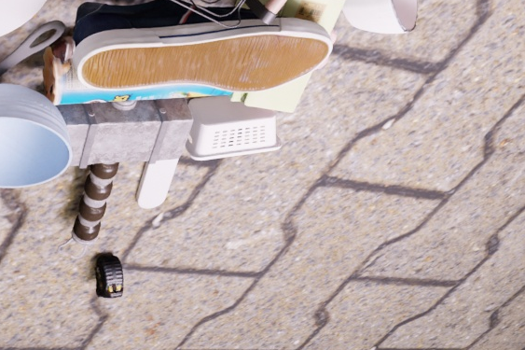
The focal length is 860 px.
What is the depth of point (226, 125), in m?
1.109
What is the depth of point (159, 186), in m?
1.214
